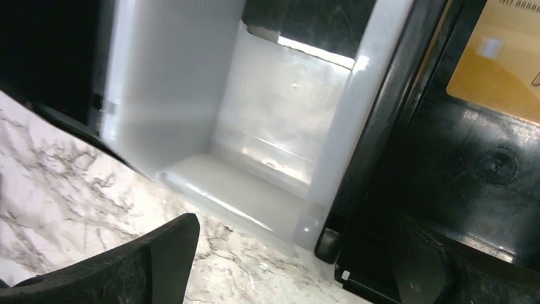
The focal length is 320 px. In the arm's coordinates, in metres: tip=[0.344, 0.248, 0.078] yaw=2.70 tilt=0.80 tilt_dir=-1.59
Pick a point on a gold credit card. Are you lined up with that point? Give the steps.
Gold credit card: at (535, 71)
Going straight down, the gripper lands at: (330, 194)
Error right in the picture ≈ 0.103 m
Error up in the picture ≈ 0.068 m
Picture right, in the arm's axes = (cos(yaw), sin(yaw)) = (cos(2.70), sin(2.70)) = (-0.904, 0.427)
Picture up, in the arm's axes = (-sin(yaw), cos(yaw)) = (-0.427, -0.904)
Move = error right × picture right + error up × picture up = 0.103 × (-0.904, 0.427) + 0.068 × (-0.427, -0.904) = (-0.122, -0.017) m
Goal = tip + move = (0.344, 0.248) + (-0.122, -0.017) = (0.222, 0.231) m
Length of the move = √((-0.122)² + (-0.017)²) = 0.123 m
Lined up (within 0.02 m)? 0.123 ≥ 0.02, so no
